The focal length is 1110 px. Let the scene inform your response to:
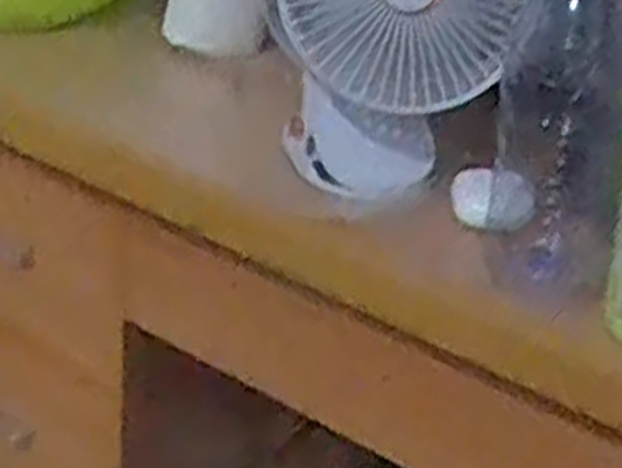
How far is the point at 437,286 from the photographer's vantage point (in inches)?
26.16

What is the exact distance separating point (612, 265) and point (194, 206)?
11.94 inches

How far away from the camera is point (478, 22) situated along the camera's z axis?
607 mm

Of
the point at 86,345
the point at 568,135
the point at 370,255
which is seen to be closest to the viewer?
the point at 568,135

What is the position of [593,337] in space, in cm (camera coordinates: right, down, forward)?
(14.8, 5.4, 58.5)

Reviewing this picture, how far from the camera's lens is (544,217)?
23.57 inches

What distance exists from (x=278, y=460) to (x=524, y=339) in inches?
23.45

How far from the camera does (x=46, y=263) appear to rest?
2.947 feet

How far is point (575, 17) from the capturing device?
1.746 ft

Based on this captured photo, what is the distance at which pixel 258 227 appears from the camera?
2.427 ft

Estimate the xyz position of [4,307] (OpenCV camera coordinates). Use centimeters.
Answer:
(-26.2, 6.3, 95.9)

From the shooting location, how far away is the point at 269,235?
28.92 inches

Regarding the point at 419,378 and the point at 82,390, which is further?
the point at 82,390

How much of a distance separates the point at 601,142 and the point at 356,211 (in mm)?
181

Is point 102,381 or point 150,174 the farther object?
point 102,381

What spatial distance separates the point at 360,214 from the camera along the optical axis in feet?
2.25

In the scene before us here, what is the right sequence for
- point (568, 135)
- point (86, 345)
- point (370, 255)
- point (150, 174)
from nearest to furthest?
1. point (568, 135)
2. point (370, 255)
3. point (150, 174)
4. point (86, 345)

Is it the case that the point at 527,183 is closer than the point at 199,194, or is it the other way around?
the point at 527,183

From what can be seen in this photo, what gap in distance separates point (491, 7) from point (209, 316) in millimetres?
308

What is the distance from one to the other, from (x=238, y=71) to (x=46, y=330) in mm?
281

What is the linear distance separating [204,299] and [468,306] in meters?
0.21

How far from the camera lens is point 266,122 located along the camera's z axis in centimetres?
83.5

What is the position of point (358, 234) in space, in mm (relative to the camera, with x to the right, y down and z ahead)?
(30, 0, 692)
